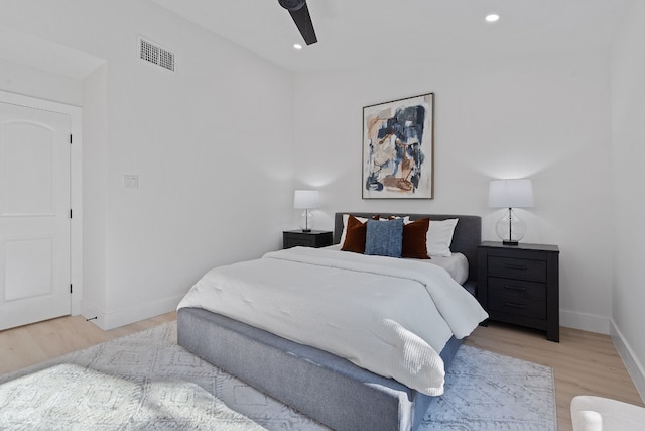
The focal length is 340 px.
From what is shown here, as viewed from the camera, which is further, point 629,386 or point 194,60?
point 194,60

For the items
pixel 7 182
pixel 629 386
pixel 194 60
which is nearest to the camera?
pixel 629 386

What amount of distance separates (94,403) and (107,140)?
6.72ft

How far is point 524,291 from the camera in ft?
9.26

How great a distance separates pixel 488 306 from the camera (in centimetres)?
298

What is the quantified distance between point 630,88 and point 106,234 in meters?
4.11

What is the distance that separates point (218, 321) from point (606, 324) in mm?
3185

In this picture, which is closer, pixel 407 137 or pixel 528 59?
pixel 528 59

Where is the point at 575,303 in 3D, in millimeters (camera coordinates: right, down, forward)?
(2275, 787, 3020)

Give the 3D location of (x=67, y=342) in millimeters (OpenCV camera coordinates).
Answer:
(-2025, 1006, 2666)

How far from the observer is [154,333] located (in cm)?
278

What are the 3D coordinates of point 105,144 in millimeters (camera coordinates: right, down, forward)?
(-1865, -606, 2889)

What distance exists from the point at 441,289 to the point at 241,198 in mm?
2693

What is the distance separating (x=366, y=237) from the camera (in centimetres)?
325

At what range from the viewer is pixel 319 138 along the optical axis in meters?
4.55

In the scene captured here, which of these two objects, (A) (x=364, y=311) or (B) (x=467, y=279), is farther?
(B) (x=467, y=279)

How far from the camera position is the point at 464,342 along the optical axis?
8.71 feet

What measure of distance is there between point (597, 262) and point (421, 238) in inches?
58.9

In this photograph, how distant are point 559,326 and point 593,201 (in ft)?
3.69

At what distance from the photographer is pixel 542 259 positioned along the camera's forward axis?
274cm

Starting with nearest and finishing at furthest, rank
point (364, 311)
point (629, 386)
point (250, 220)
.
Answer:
1. point (364, 311)
2. point (629, 386)
3. point (250, 220)

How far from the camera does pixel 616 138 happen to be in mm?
2666

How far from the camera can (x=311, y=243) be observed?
4.12 m
